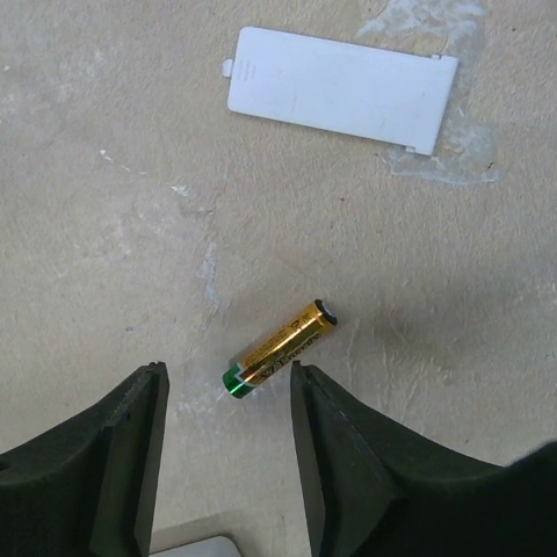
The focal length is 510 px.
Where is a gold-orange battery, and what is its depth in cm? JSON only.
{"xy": [313, 324], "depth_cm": 15.6}
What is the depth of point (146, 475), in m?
0.130
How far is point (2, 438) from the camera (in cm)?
20.1
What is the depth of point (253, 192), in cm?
15.9
